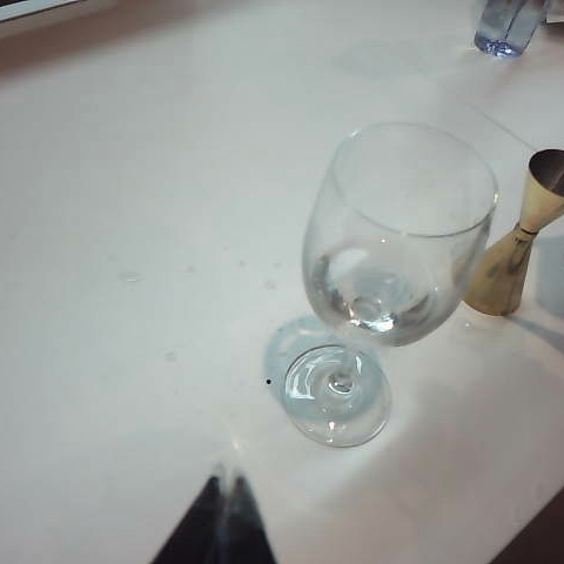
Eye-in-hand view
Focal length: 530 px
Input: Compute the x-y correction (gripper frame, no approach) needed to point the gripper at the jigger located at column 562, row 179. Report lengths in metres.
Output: 0.186 metres to the right, 0.027 metres down.
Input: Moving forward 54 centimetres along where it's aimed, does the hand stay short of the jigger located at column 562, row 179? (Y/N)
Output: N.
